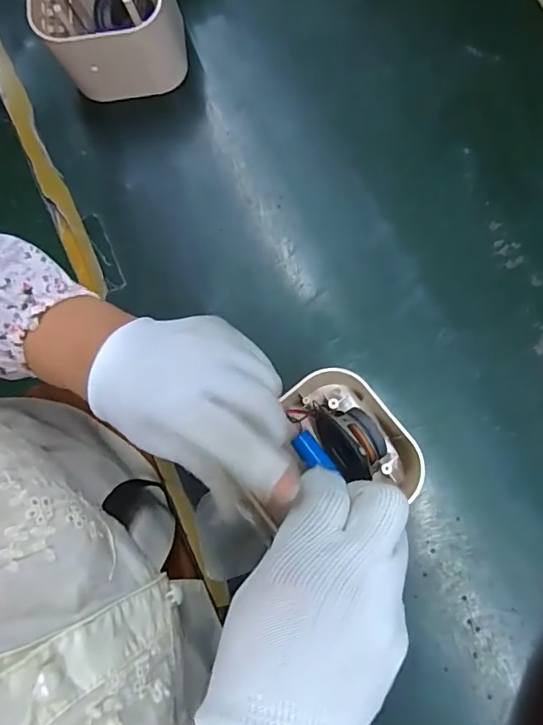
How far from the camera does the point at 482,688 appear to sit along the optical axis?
283mm

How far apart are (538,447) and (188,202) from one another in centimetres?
30.3

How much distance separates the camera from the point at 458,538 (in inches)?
11.81

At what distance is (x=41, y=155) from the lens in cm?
38.8

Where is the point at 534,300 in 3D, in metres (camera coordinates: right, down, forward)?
(0.186, -0.044, 0.314)

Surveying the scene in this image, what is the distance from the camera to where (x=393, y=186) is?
13.67 inches

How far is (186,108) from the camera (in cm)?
38.2

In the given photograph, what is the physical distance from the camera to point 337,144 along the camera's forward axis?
35.7cm

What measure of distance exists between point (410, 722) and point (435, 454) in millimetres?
160

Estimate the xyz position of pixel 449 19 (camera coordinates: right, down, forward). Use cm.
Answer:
(14.6, -27.9, 36.7)

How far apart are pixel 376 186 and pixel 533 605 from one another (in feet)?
0.989

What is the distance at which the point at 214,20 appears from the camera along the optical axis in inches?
15.48

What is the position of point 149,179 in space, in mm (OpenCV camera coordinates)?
(-87, -138, 377)

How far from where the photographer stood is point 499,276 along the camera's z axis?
0.321 meters

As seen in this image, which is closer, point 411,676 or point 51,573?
point 51,573

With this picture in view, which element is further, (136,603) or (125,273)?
(125,273)

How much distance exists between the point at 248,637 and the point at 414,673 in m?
0.151

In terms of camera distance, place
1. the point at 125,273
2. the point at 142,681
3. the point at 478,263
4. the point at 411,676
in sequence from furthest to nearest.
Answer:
the point at 125,273 → the point at 478,263 → the point at 411,676 → the point at 142,681

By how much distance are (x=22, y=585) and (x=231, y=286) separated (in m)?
0.212

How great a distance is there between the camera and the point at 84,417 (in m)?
0.424

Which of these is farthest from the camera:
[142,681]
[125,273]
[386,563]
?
[125,273]

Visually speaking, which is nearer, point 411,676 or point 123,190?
point 411,676

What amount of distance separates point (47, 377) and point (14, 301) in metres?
0.049
